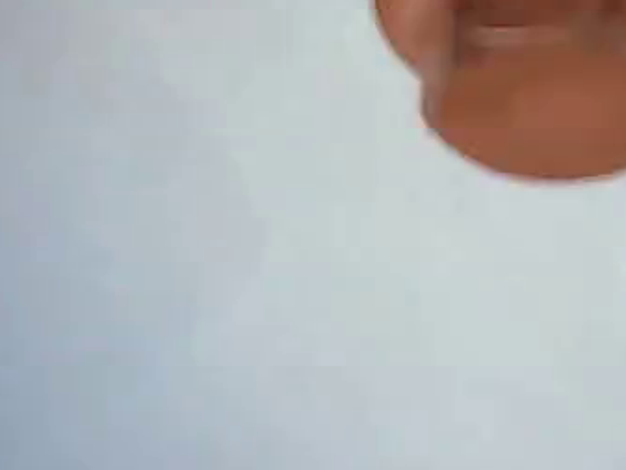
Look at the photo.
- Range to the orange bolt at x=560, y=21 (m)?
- That's 0.066 m.
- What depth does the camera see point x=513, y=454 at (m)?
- Maybe 0.238 m.
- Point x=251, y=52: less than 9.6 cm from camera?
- No
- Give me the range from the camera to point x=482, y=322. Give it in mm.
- Estimated at 225 mm.
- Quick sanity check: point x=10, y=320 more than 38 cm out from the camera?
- No
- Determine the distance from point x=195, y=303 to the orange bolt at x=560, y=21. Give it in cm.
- It comes to 18.3 cm.
